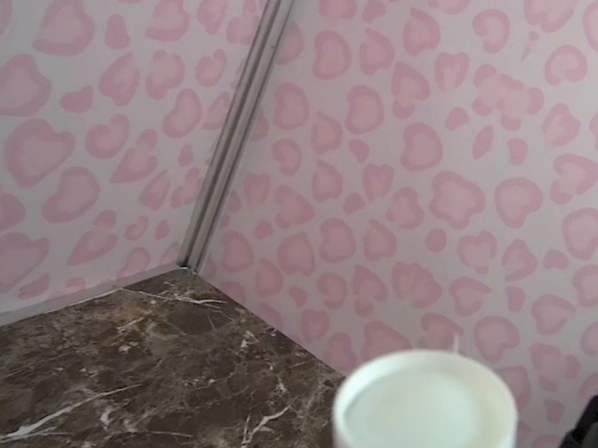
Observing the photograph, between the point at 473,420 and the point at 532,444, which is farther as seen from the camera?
the point at 532,444

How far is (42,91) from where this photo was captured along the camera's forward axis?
1.911 ft

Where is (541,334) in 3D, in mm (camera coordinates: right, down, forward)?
(370, 160, 667)

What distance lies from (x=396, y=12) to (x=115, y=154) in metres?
0.43

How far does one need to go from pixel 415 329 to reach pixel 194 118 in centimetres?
46.1

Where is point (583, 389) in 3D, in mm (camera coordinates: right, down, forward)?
(429, 238, 646)

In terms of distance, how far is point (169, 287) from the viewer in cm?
81.0

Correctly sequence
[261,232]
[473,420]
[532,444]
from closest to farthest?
1. [473,420]
2. [532,444]
3. [261,232]

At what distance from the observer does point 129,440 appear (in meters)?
0.55

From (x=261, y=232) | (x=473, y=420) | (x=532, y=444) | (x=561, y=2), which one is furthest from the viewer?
(x=261, y=232)

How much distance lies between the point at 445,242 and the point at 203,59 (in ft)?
1.43

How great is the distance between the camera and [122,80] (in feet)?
2.14

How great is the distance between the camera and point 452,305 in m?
0.73

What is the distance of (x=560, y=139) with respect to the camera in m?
0.62

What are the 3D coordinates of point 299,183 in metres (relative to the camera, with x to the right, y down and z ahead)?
(0.009, -0.064, 0.831)

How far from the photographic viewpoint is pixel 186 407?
61.2cm

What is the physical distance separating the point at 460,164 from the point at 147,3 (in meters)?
0.45

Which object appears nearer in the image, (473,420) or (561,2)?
(473,420)

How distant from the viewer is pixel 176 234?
0.89 meters

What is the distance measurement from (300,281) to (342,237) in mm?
111

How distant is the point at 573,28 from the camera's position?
0.59 m

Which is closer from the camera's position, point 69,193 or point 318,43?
point 69,193

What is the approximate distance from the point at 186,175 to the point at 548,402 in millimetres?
662
